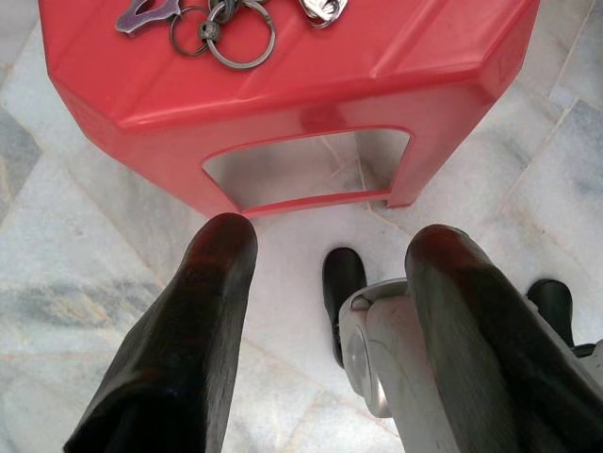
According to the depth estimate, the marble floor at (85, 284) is 65.9 cm from the camera.
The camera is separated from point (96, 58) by 20.6 cm.
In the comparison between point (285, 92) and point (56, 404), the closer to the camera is point (285, 92).
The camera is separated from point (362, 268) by 61.6 cm.
